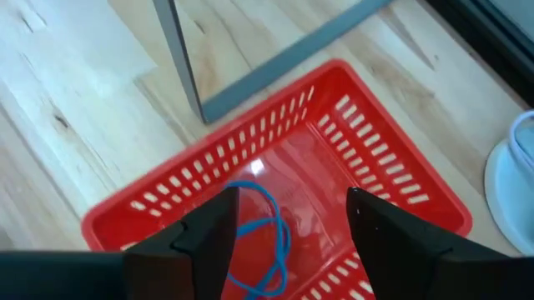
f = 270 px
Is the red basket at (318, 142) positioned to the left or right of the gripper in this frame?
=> In this image, the red basket sits on the gripper's right.
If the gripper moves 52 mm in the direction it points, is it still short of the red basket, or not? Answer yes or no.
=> Yes.
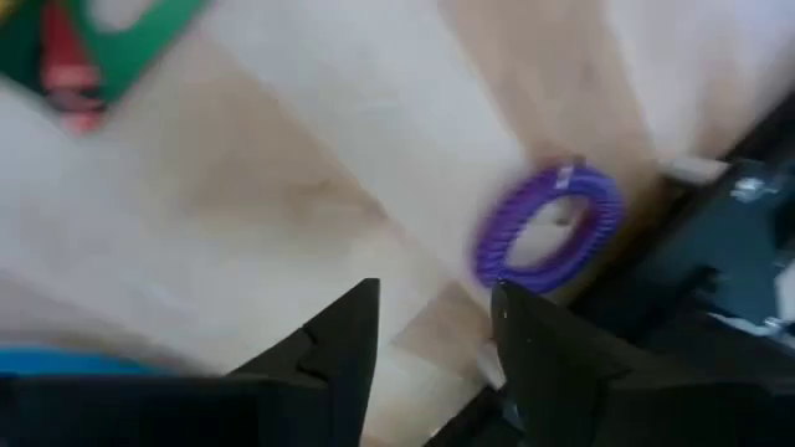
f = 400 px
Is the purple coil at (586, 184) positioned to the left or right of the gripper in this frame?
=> In this image, the purple coil sits on the gripper's right.
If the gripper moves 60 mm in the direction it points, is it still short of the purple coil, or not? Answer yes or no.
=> No.
